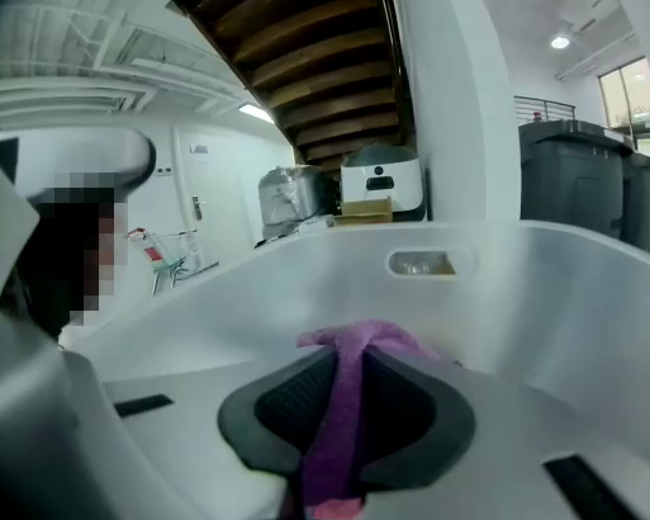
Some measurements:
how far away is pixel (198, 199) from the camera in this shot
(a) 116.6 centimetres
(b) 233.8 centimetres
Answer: b
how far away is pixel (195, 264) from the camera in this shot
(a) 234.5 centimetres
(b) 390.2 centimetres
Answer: a
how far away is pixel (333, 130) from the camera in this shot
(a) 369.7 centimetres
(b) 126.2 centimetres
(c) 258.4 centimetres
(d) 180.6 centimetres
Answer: d
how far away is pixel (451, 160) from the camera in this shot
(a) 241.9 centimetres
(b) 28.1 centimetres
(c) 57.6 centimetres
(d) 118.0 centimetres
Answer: c
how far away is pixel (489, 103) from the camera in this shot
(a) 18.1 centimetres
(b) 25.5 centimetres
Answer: b
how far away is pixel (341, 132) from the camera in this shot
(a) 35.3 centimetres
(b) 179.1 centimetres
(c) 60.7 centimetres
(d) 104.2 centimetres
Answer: b
